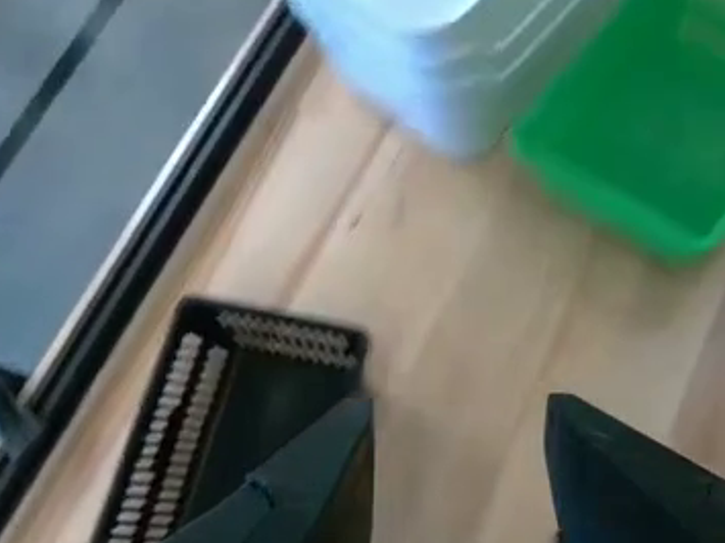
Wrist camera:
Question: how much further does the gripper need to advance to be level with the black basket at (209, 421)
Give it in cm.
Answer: 24.0

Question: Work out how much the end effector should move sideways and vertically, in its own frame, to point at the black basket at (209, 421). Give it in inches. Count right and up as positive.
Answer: (-4.9, -5.3)

